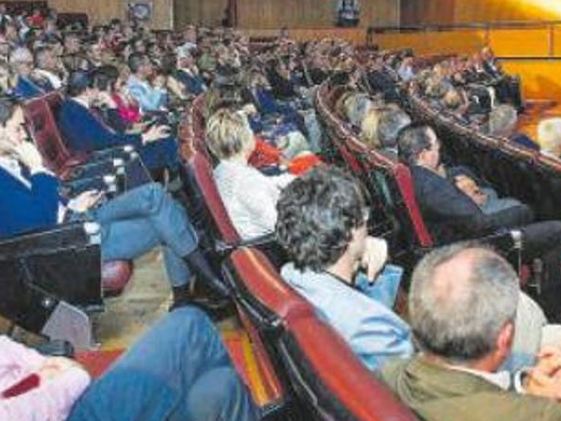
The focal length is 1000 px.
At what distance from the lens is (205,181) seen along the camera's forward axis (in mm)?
3169

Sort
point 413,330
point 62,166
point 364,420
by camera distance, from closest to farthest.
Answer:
point 364,420, point 413,330, point 62,166

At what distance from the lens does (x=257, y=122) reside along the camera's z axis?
6502 mm

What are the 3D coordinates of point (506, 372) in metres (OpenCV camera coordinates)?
(0.40, 0.28, 1.72)

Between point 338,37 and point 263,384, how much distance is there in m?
14.4

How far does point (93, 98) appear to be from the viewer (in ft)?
20.2

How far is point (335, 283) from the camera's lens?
7.15 feet

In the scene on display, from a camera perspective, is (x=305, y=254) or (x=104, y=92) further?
(x=104, y=92)

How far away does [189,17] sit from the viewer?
17752 mm

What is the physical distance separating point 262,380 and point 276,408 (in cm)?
97

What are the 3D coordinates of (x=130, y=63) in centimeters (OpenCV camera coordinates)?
(-117, -115, 789)

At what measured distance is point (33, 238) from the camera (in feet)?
10.1

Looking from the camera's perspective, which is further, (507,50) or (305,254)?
(507,50)

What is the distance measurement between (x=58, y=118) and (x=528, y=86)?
9.16 metres

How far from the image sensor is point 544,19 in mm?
16206

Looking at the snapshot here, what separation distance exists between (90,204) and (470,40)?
1243cm

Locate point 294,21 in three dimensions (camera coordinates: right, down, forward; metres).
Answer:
(0.27, -3.41, 18.05)

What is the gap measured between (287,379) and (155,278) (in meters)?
2.82

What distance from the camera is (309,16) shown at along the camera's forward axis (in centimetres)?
1806

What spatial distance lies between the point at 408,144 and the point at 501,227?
49 cm

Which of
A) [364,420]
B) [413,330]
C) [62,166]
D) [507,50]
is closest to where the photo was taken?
[364,420]

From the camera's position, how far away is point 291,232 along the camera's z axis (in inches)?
89.9

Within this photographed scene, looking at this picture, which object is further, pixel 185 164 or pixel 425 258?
pixel 185 164
